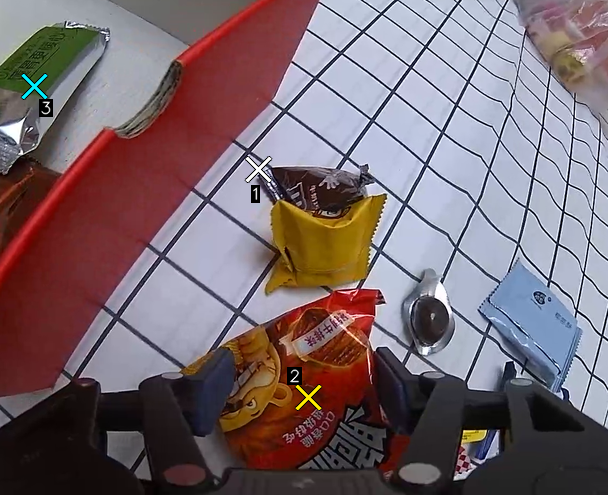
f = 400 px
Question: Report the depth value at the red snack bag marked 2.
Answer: The depth is 136 mm.

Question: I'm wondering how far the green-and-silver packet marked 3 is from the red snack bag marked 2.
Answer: Close to 182 mm.

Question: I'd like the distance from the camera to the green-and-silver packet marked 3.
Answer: Its depth is about 146 mm.

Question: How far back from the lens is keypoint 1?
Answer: 221 mm, roughly.

